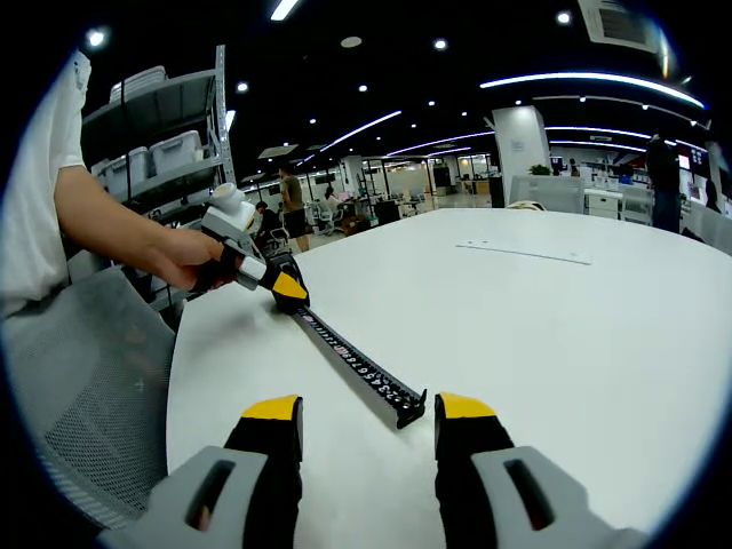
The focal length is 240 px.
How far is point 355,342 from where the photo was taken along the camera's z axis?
0.253 metres

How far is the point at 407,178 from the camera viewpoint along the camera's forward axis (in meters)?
5.367

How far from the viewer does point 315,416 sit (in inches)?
6.48

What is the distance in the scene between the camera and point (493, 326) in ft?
0.737

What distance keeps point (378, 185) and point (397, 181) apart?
0.494m

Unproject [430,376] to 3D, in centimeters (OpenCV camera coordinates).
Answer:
(5.0, 7.8, 18.5)

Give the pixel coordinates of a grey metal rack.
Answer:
[172,90]

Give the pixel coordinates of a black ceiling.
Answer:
(378, 68)

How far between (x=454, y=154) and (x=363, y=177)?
7.905ft

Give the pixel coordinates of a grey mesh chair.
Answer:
(79, 376)

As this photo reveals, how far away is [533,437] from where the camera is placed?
10.3cm

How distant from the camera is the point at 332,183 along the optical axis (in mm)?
5665

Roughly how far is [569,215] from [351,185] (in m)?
5.561

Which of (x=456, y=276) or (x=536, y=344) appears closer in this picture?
(x=536, y=344)

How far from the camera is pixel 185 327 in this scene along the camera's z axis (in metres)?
0.374

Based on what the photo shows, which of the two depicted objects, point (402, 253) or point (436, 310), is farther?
point (402, 253)

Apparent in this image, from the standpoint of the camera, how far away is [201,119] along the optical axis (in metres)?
1.097

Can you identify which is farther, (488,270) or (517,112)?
(517,112)

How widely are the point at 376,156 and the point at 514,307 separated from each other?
20.021ft

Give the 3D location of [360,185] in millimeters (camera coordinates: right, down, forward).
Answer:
(-222, -2390, 5650)
